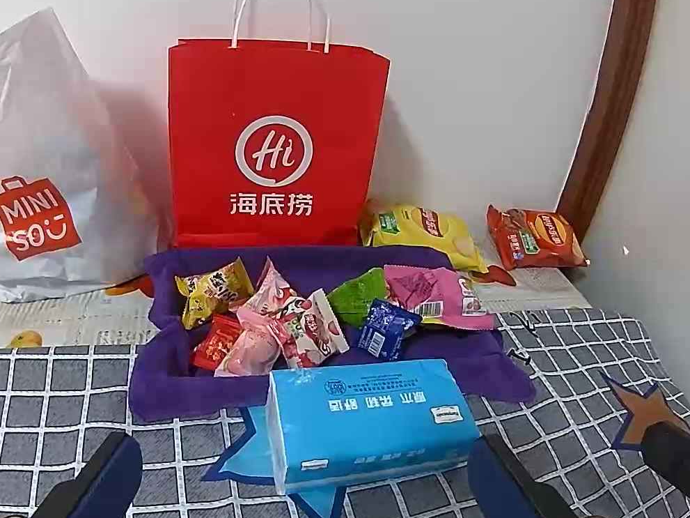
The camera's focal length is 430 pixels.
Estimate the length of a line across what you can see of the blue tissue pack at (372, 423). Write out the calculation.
True size ≈ 9.1 cm
Edges: (365, 365), (379, 479)
Size in pixels = √((379 - 365)² + (479 - 365)²) = 115 px
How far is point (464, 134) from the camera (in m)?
0.585
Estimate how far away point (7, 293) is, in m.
0.429
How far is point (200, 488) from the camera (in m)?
0.308
